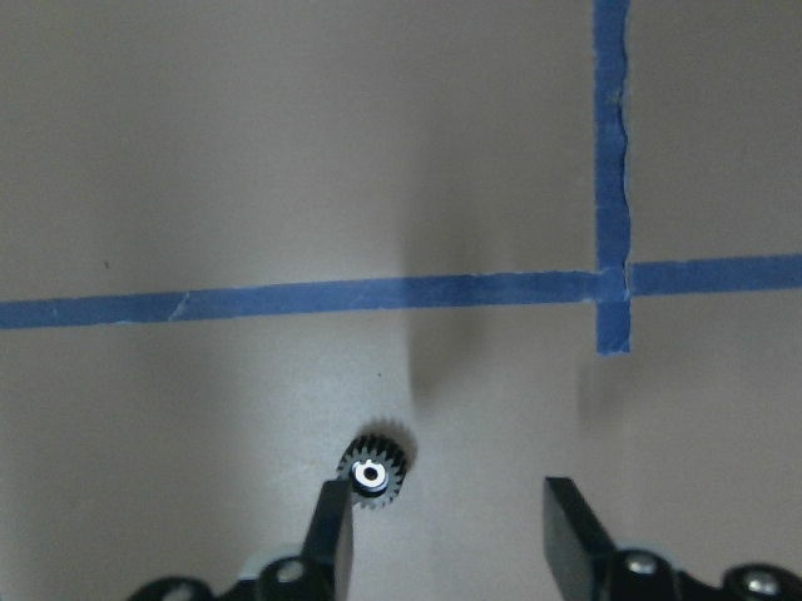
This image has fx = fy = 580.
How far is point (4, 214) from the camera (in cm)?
20.0
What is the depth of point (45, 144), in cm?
19.3
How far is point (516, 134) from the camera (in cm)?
17.0
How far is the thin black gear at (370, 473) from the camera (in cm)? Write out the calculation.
Physical span ≈ 2.5 cm
Edges: (359, 504), (384, 436)
Span in the image = √((384 − 359)² + (504 − 436)²) = 72 px
Distance = focal length × physical span / span in the image = 580 × 2.5 / 72 = 20.1 cm
